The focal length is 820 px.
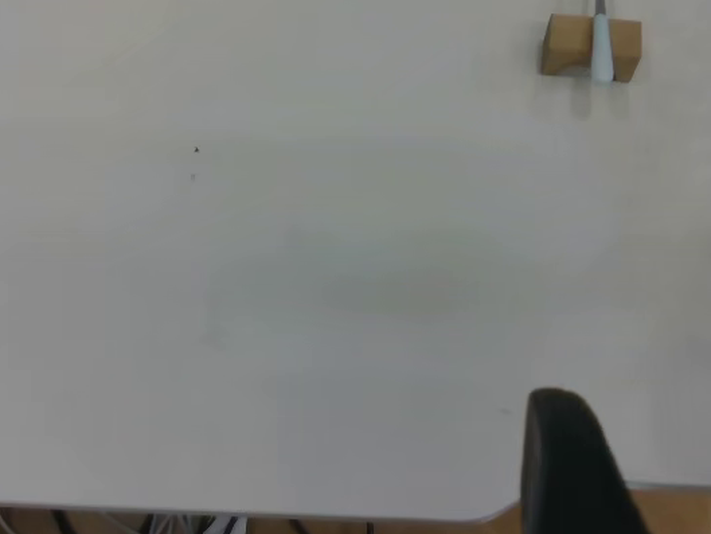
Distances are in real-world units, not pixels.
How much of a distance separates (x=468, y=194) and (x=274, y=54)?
17.5 centimetres

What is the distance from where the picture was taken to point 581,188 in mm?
530

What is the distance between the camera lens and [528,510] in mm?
87

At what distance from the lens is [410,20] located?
59.3 centimetres

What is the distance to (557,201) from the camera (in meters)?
0.527

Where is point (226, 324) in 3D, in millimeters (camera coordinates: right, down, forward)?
(-78, 35, 500)

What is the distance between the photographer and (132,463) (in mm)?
468

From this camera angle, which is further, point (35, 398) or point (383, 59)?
point (383, 59)

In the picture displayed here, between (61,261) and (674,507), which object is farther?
(674,507)

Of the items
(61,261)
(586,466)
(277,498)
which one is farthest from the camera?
(61,261)

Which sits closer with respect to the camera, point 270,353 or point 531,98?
point 270,353

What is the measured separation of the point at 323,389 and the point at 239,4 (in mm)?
298

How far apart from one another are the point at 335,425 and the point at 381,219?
0.135m

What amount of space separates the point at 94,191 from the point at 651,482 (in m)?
0.382

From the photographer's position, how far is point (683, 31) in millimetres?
580

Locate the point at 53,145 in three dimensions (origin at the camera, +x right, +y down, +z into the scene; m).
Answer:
(-0.202, -0.081, 0.558)

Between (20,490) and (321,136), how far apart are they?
0.281 m

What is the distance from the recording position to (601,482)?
92 mm

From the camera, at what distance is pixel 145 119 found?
1.853 ft

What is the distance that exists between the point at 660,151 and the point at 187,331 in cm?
32.5

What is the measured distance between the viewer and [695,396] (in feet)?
1.547

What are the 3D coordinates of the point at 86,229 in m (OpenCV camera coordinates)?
(-0.171, -0.024, 0.531)

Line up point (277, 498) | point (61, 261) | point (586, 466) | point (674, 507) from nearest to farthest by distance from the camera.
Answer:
1. point (586, 466)
2. point (277, 498)
3. point (61, 261)
4. point (674, 507)
